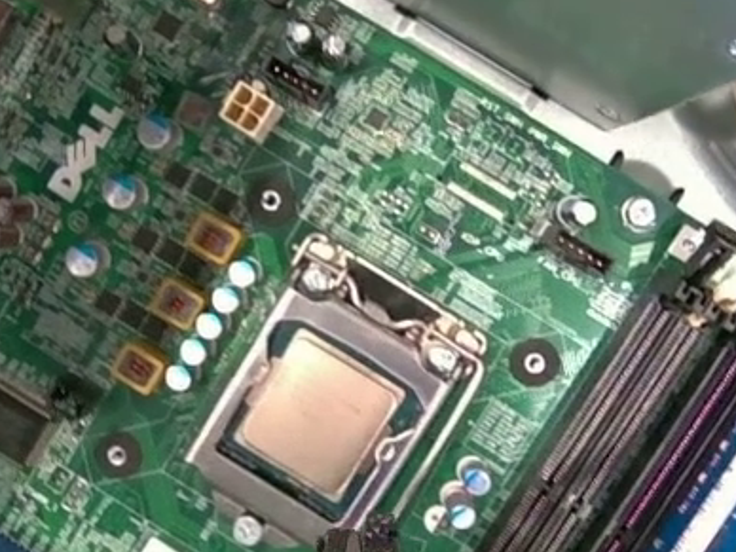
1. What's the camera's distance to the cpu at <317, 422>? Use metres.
0.181 metres.
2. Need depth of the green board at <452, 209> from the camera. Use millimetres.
185 millimetres.
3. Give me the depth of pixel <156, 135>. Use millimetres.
174 millimetres.
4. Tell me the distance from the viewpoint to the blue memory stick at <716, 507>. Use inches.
6.6 inches.
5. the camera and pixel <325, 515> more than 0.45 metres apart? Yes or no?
No.
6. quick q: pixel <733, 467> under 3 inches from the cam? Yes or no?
No.
